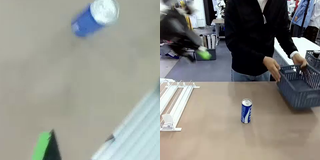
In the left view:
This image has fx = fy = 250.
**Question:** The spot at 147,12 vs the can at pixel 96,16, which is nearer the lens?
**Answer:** the can at pixel 96,16

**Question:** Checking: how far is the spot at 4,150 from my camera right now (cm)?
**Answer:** roughly 49.2 cm

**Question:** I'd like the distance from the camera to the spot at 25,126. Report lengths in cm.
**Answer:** roughly 50.7 cm

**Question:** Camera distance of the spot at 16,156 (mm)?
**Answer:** roughly 498 mm

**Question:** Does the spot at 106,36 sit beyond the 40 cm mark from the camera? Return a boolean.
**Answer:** true

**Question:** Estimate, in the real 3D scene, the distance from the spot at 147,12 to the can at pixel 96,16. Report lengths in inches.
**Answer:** roughly 9.3 in

